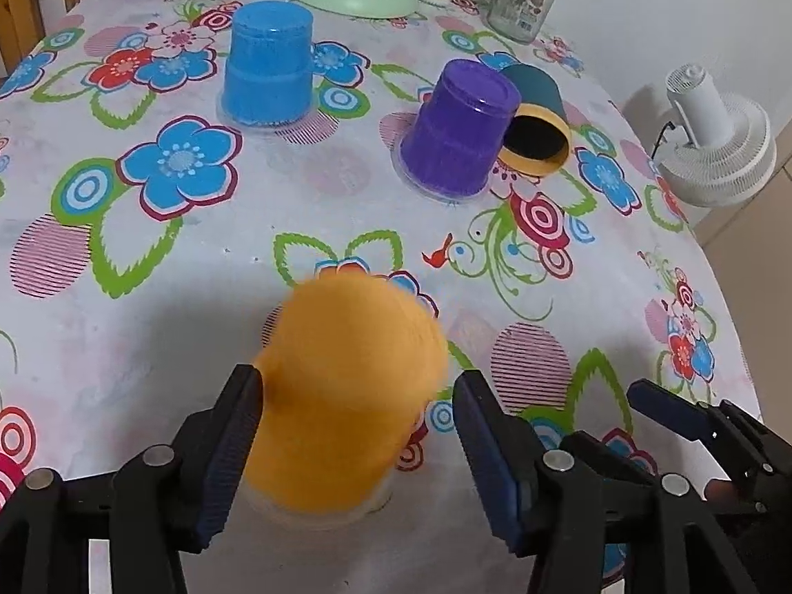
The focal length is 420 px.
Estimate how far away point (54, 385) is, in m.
0.169
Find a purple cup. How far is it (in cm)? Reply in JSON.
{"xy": [450, 148], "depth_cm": 25.7}
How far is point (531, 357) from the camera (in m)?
0.234
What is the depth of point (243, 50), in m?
0.242
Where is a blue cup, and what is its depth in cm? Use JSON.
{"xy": [270, 76], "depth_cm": 25.6}
